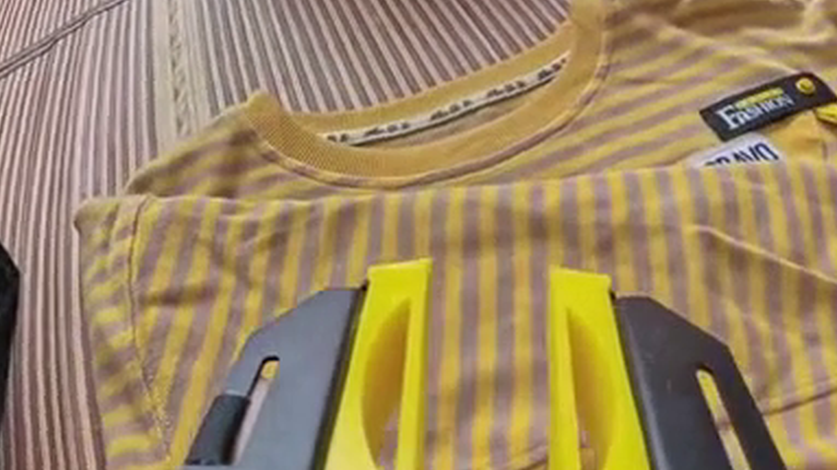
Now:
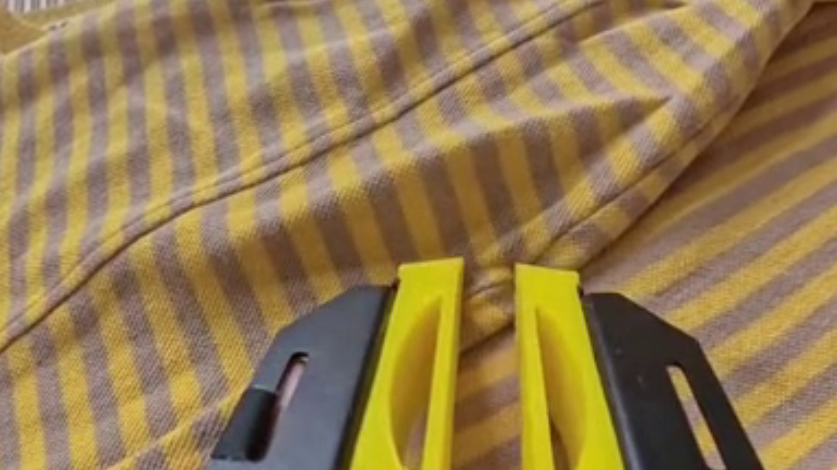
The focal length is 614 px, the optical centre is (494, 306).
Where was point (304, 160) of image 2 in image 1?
hidden
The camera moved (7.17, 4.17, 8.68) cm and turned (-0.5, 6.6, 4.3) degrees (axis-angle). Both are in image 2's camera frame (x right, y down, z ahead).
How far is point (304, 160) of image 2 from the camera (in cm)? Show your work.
Same point in image 1: hidden, so can't triangulate
Estimated depth: about 17.8 cm
